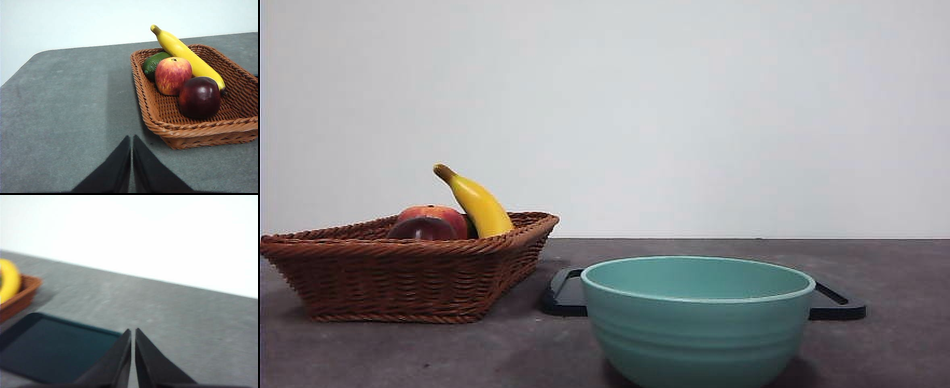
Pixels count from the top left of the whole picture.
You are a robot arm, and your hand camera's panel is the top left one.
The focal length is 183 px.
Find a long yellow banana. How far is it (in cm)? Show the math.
Position in the image: (187, 54)
Edges: (150, 26), (221, 88)
Apparent span = √((221 − 150)² + (88 − 26)²) = 94 px
True span ≈ 18.9 cm
Distance from the camera = focal length × true span ÷ apparent span = 183 × 18.9 ÷ 94 = 36.8 cm
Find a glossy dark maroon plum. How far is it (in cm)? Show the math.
Position in the image: (200, 97)
Edges: (178, 98), (220, 98)
Apparent span = 220 − 178 = 42 px
True span ≈ 6.1 cm
Distance from the camera = focal length × true span ÷ apparent span = 183 × 6.1 ÷ 42 = 26.6 cm
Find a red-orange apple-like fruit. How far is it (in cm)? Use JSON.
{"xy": [173, 75], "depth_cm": 32.3}
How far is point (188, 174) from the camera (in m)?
0.227
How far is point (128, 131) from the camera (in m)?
0.297
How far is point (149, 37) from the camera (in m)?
0.698
